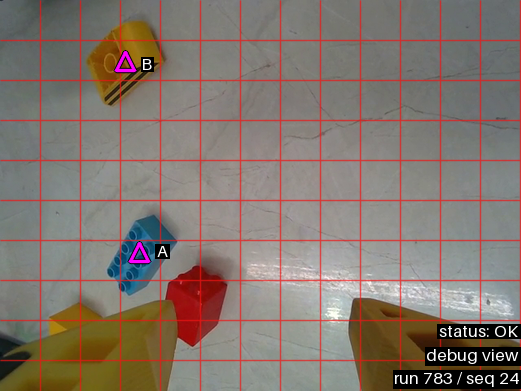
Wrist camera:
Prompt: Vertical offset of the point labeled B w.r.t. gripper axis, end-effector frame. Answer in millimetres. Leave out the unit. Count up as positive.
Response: +59

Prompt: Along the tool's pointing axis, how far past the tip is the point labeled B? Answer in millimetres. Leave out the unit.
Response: 168

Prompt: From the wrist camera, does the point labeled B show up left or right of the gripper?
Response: left

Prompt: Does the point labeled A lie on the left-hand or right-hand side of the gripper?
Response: left

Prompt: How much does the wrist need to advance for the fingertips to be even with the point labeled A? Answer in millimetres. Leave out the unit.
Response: 139

